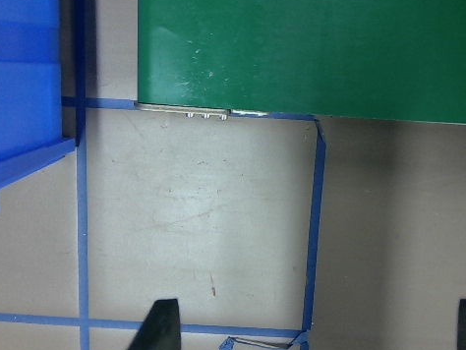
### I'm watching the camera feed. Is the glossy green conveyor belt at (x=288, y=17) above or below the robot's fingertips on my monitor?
The glossy green conveyor belt at (x=288, y=17) appears above the robot's fingertips in the image.

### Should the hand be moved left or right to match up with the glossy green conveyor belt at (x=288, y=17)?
Pretty sure it's left.

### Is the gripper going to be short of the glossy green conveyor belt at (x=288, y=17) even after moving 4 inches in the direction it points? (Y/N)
Y

